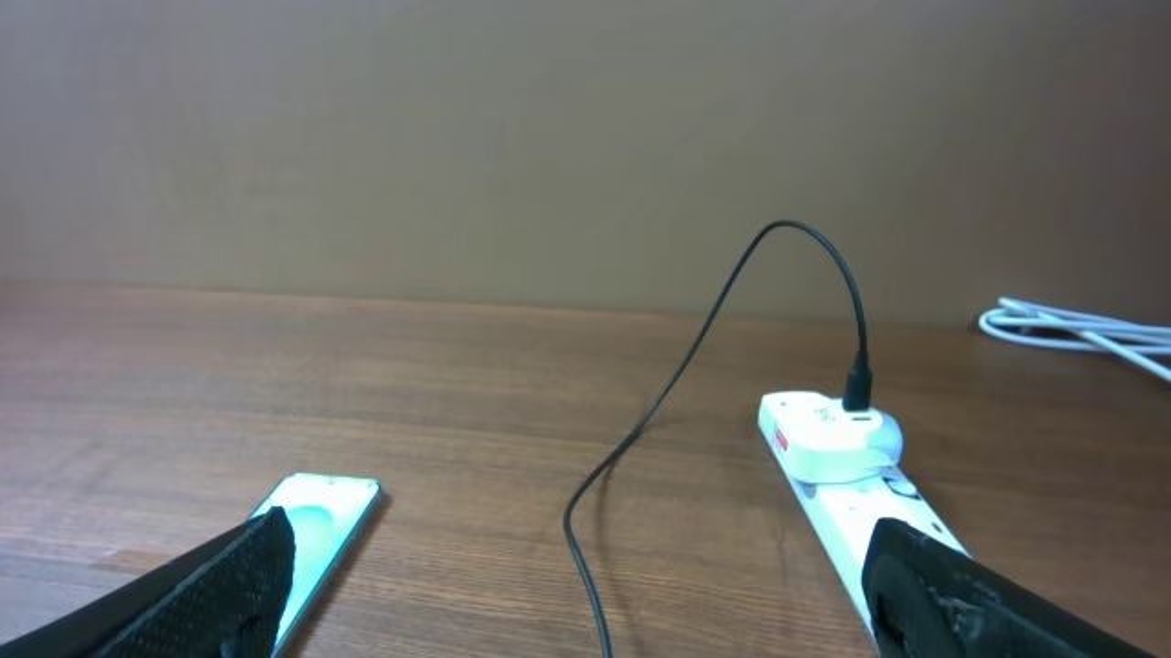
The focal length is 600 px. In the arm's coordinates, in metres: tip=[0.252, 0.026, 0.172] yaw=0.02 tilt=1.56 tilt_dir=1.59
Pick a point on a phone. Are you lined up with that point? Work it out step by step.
Phone: at (326, 501)
Spot straight below the gripper: below the picture
Gap right in the picture ≈ -0.155 m
Gap up in the picture ≈ 0.210 m
Picture right, in the arm's axes = (cos(yaw), sin(yaw)) = (cos(0.02), sin(0.02)) = (1.000, 0.020)
Picture up, in the arm's axes = (-sin(yaw), cos(yaw)) = (-0.020, 1.000)
Move = gap right × picture right + gap up × picture up = -0.155 × (1.000, 0.020) + 0.210 × (-0.020, 1.000) = (-0.159, 0.207) m
Goal = tip + move = (0.252, 0.026) + (-0.159, 0.207) = (0.093, 0.233) m
Distance to move = √((-0.159)² + 0.207²) = 0.261 m
Lined up (within 0.02 m)? 0.261 ≥ 0.02, so no
